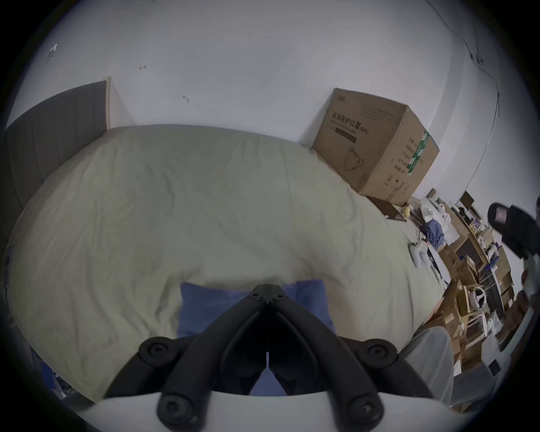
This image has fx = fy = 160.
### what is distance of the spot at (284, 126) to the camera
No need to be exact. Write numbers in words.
nine hundred seventy-seven millimetres

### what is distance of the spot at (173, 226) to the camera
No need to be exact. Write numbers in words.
two hundred seventy-three millimetres

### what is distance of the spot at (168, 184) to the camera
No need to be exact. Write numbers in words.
three hundred fifty-three millimetres

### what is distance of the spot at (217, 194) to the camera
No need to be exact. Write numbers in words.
three hundred eighty millimetres

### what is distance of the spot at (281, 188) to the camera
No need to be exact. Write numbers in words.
four hundred eighty-seven millimetres

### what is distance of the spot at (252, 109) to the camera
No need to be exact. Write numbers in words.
eight hundred forty-nine millimetres

